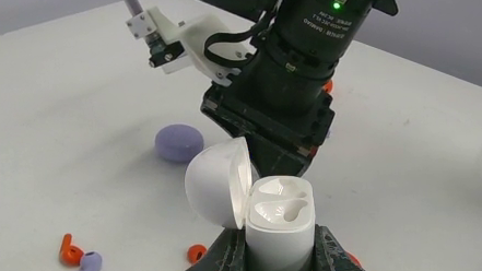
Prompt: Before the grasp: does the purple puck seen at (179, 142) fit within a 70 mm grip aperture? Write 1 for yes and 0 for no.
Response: 1

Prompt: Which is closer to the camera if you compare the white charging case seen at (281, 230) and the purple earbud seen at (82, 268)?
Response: white charging case

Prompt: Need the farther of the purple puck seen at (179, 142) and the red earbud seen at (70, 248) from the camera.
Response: purple puck

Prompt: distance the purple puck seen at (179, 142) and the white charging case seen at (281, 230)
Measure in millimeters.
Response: 336

